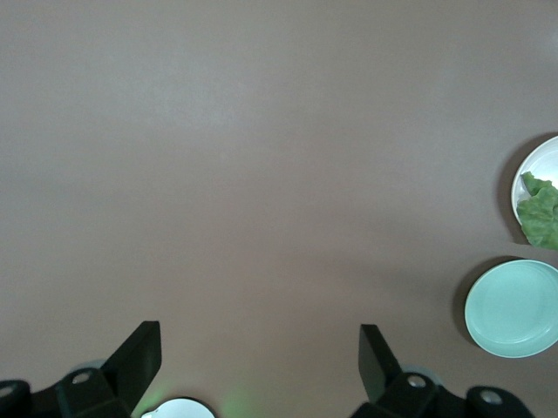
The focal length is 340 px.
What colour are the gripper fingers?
Black
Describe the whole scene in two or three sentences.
A mostly empty, plain greyish-brown surface is seen from above, with two black gripper fingers at the bottom edge. On the right are a pale green round dish and, above it, a white dish with a leafy green item, both partly cut off or close to the edge. Part of a white rounded object shows at the bottom between the fingers.
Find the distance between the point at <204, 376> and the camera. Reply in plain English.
Roughly 68.1 centimeters from the viewpoint.
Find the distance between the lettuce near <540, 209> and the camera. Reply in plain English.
The lettuce near <540, 209> sits about 59.1 centimeters away.
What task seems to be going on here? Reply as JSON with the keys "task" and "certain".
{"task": "possibly moving the leafy green item between the dishes", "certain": false}
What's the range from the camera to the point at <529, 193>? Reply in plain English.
Depth: 59.9 centimeters.
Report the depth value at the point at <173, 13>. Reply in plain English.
Roughly 57.0 centimeters from the viewpoint.
